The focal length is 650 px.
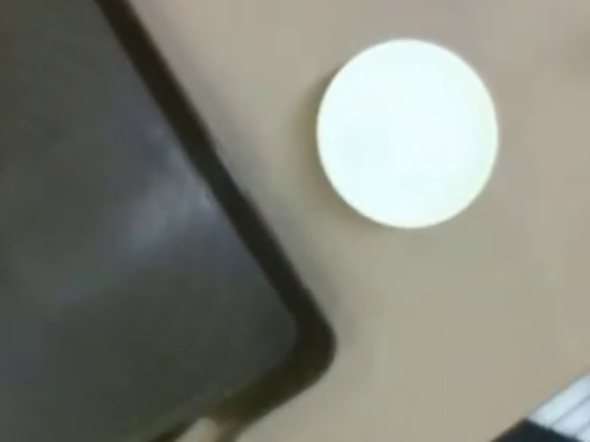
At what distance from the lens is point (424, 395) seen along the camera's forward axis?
0.44 m

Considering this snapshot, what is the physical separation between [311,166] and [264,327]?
0.355 feet

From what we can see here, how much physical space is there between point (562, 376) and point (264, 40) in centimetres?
31.8

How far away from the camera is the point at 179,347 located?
1.364 ft

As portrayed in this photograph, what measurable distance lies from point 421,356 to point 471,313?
46 millimetres

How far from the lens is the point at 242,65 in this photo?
39.4cm

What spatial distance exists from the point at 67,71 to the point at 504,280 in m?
0.32

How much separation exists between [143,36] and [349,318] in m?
0.22

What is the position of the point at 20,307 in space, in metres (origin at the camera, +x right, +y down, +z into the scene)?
(-0.177, 0.055, 0.395)

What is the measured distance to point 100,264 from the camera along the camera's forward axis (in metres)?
0.40

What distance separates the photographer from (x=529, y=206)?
42.6 centimetres

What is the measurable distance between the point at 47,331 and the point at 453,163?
0.27m

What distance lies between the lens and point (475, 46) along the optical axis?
408 mm

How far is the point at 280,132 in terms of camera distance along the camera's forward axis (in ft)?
1.32

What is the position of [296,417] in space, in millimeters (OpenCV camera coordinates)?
(1, 136, 439)

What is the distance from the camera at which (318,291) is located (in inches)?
16.62

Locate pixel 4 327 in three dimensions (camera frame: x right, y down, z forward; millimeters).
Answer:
(-189, 68, 395)

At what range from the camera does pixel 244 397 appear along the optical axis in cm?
42.0
